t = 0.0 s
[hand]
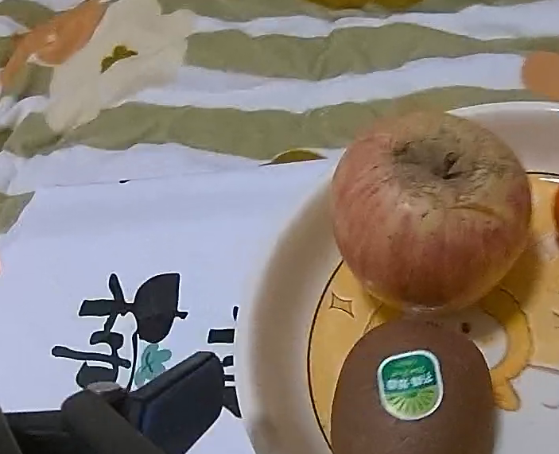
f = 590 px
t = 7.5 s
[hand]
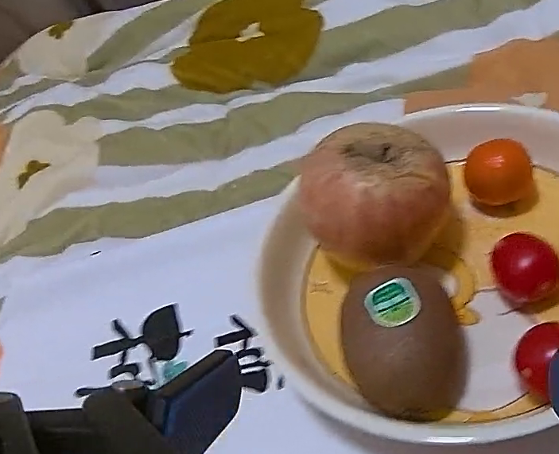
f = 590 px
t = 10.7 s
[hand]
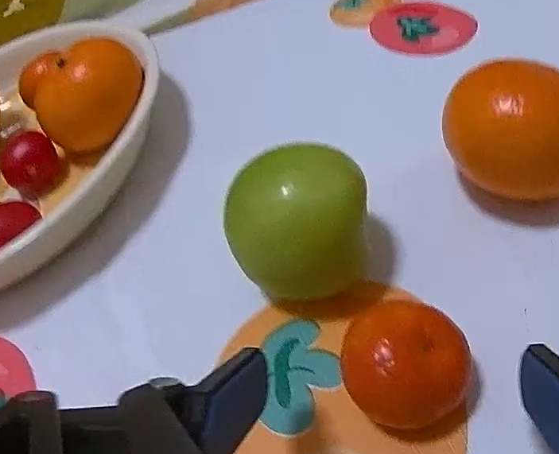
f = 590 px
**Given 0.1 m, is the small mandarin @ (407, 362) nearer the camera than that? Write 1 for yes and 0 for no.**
0

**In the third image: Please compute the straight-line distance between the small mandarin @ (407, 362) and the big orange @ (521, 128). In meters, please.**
The estimated distance from the big orange @ (521, 128) to the small mandarin @ (407, 362) is 0.091 m.

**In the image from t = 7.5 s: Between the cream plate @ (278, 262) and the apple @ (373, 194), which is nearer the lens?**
The apple @ (373, 194) and the cream plate @ (278, 262) differ in depth, and the closer of them is the apple.

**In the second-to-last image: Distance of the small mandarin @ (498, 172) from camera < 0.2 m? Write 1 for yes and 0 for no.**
0

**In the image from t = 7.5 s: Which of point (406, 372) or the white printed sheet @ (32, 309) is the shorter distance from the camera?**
Of the white printed sheet @ (32, 309) and point (406, 372), the one nearer the lens is point (406, 372).

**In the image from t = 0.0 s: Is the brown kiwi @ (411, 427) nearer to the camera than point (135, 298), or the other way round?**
Measured from the camera, the closer of point (135, 298) and the brown kiwi @ (411, 427) is the brown kiwi @ (411, 427).

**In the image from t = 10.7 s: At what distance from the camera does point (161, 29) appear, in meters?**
The range from the camera to point (161, 29) is 0.725 m.

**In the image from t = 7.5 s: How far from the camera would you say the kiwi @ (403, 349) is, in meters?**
The z-distance from the camera to the kiwi @ (403, 349) is 0.211 m.

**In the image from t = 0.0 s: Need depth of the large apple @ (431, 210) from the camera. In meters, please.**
The large apple @ (431, 210) sits 0.173 m from the camera.

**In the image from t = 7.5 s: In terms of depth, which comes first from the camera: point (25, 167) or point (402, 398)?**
Of the two, point (25, 167) and point (402, 398), the one nearest the camera is point (402, 398).

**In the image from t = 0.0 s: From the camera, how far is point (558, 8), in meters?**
The camera is separated from point (558, 8) by 0.590 m.

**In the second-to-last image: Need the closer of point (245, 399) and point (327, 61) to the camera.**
Depth-wise, of point (245, 399) and point (327, 61), the nearer is point (245, 399).

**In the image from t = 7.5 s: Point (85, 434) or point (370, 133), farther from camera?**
Of point (85, 434) and point (370, 133), the one with the larger depth is point (370, 133).

